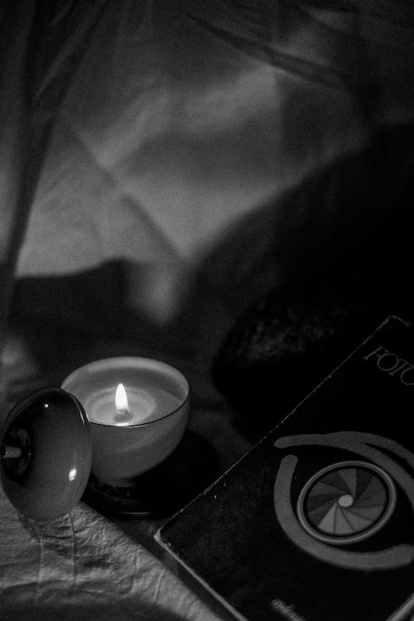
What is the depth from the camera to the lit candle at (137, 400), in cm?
63.1
